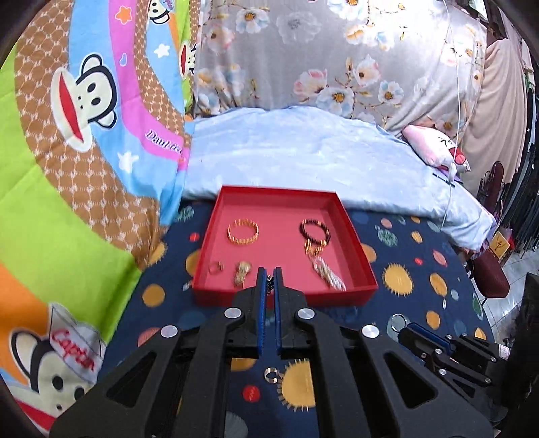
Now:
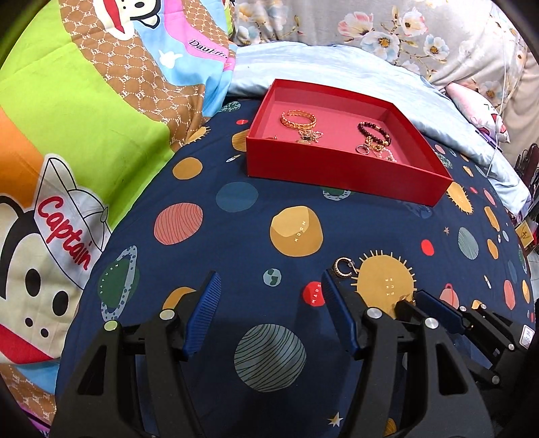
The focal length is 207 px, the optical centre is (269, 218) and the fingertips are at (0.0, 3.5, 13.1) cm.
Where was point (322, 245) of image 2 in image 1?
[256, 361]
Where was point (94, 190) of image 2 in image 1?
[88, 322]
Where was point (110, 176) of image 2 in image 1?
[98, 309]
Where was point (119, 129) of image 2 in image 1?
[95, 269]
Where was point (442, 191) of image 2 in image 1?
[369, 296]
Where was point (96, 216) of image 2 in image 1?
[93, 338]
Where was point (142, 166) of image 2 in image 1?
[118, 292]
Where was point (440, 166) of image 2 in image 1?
[370, 269]
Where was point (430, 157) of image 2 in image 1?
[363, 260]
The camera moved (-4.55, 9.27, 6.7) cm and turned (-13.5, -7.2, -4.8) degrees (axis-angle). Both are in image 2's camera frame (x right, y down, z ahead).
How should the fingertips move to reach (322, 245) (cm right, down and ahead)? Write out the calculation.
Match in image 1: (256, 361)
Lens distortion: too large to triangulate
Depth ≈ 17.2 cm
Right of the camera = (x - centre x) · depth / focal length = (322 - 269) · 17.2 / 207 = 4.4 cm
Down from the camera = (y - centre y) · depth / focal length = (245 - 218) · 17.2 / 207 = 2.2 cm
From the fingertips = (right, down, depth) - fingertips = (4.4, 2.2, 17.2) - (0.0, 3.5, 13.1) = (4.4, -1.3, 4.1) cm
If I closed now, would that point be between the fingertips? no
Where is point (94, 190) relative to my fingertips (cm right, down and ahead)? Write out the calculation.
Match in image 1: (88, 322)
Lens distortion: too large to triangulate
Depth ≈ 13.8 cm
Right of the camera ≈ -16.1 cm
Down from the camera ≈ -2.6 cm
From the fingertips = (right, down, depth) - fingertips = (-16.1, -2.6, 13.8) - (0.0, 3.5, 13.1) = (-16.1, -6.1, 0.7) cm
If I closed now, would that point be between the fingertips? no
